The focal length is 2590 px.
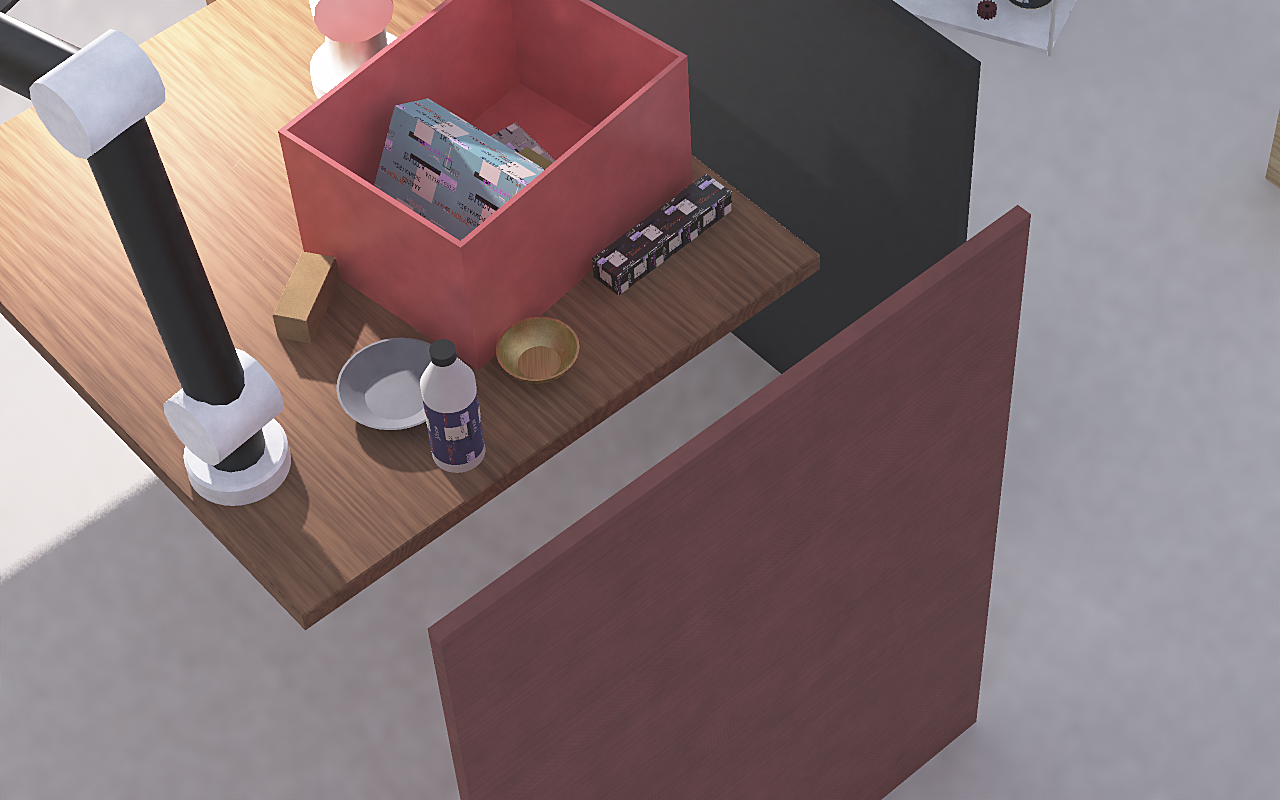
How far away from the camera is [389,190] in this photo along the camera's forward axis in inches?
125.98

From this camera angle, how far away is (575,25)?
10.632 feet

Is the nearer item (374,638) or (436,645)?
(436,645)

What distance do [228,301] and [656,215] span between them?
0.541 meters

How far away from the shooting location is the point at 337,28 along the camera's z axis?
328.8cm

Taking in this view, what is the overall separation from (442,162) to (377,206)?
0.476 ft

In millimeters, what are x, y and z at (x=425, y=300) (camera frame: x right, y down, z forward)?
(-257, -119, 3096)

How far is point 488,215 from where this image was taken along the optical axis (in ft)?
10.213

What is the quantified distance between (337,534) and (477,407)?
218 mm

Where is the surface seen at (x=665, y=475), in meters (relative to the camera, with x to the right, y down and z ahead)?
(0.026, 0.076, 2.613)

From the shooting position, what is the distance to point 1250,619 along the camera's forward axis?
371.1 cm

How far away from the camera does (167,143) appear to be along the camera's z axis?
3384 millimetres

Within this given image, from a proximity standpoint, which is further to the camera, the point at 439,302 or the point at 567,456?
the point at 567,456

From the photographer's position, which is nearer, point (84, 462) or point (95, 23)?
point (84, 462)

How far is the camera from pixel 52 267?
3254mm

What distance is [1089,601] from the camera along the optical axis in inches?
147.32

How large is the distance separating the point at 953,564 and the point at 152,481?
1346 mm
